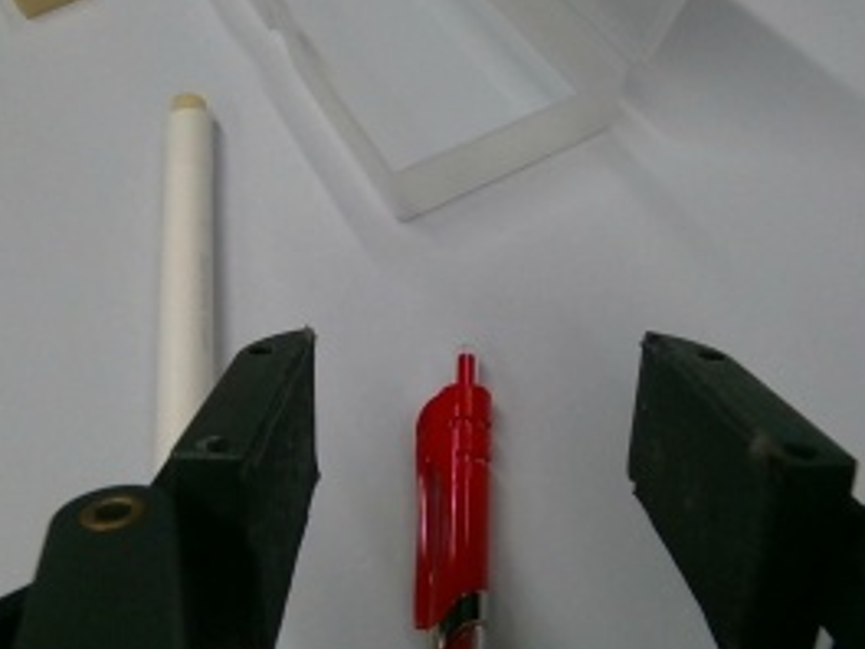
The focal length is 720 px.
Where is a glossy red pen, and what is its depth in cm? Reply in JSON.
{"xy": [457, 496], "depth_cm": 14.4}
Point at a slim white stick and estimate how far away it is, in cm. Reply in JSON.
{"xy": [188, 250], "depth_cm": 17.9}
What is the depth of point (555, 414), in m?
0.160
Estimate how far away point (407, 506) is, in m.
0.152
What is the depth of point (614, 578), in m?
0.142
